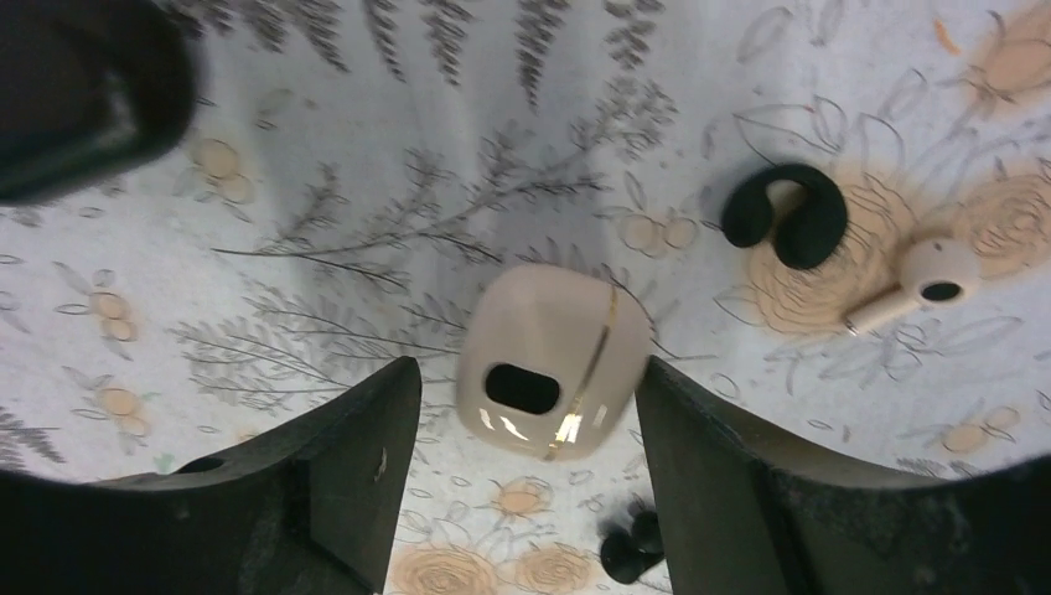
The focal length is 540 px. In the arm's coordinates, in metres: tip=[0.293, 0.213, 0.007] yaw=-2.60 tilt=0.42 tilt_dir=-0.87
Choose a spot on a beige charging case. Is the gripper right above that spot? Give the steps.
Beige charging case: pixel (557, 343)
Where the gripper would land: (527, 369)
Offset right in the image ~ 0.009 m
Offset up in the image ~ 0.015 m
Image right, in the arm's axes = (cos(yaw), sin(yaw)) = (cos(-2.60), sin(-2.60)) = (-0.857, -0.516)
Image up, in the arm's axes = (-sin(yaw), cos(yaw)) = (0.516, -0.857)
Move = offset right * image right + offset up * image up = 0.009 * (-0.857, -0.516) + 0.015 * (0.516, -0.857) = (0.000, -0.017) m
Target = tip + move = (0.293, 0.213) + (0.000, -0.017) = (0.293, 0.196) m
Distance to move = sqrt(0.000**2 + (-0.017)**2) = 0.017 m
Lined up (within 0.02 m)? 0.017 < 0.02, so yes
